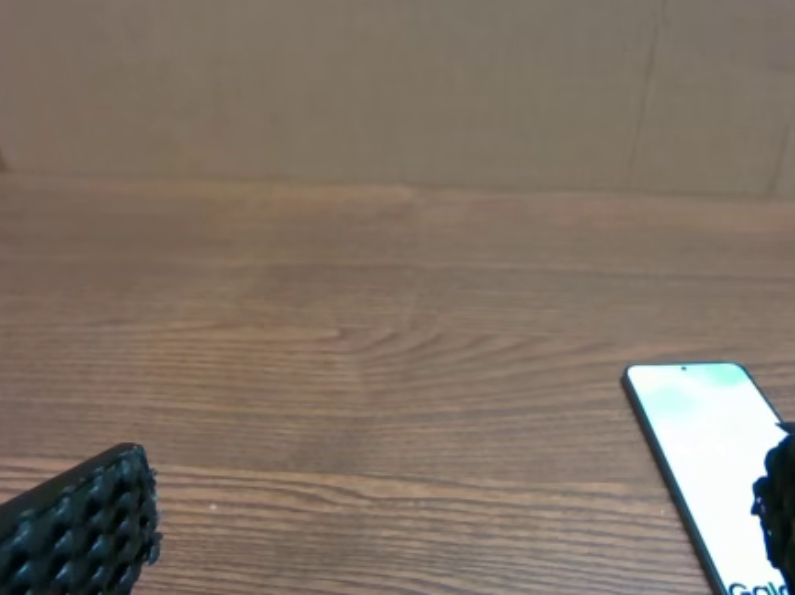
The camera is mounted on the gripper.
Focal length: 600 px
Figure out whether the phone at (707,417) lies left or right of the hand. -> Pretty sure it's right.
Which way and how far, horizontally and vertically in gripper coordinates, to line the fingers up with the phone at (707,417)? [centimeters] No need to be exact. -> Move 15 cm to the right and 15 cm down.
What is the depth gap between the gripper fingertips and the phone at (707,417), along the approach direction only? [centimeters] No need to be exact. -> Close to 19 cm.
